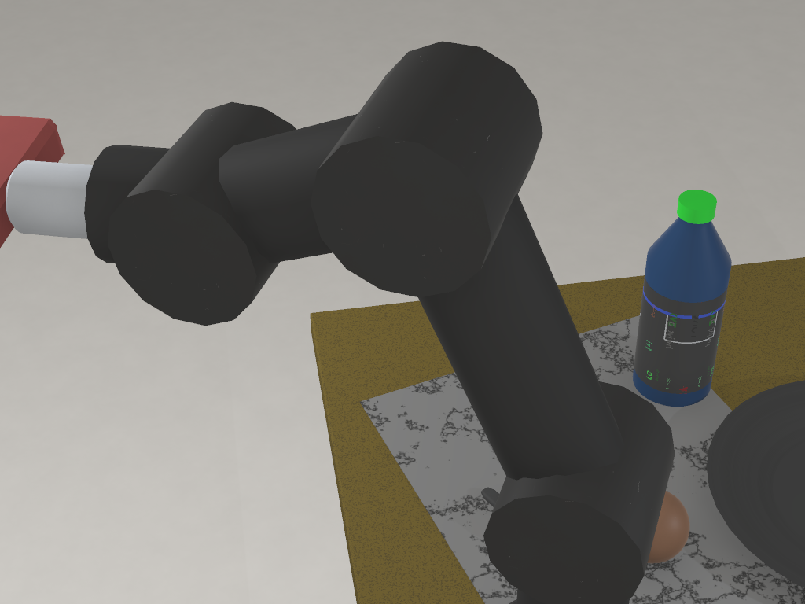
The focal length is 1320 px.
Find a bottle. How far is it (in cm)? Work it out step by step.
Position in the image: (682, 306)
Opposite edges: (643, 291), (724, 304)
Apparent size = √((724 − 643)² + (304 − 291)²) = 82 px
True size ≈ 6.6 cm
Distance from the camera = focal length × true size / apparent size = 1320 × 6.6 / 82 = 106.2 cm
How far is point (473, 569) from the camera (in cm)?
100.2
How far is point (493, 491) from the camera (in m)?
1.057
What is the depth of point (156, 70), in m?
3.589
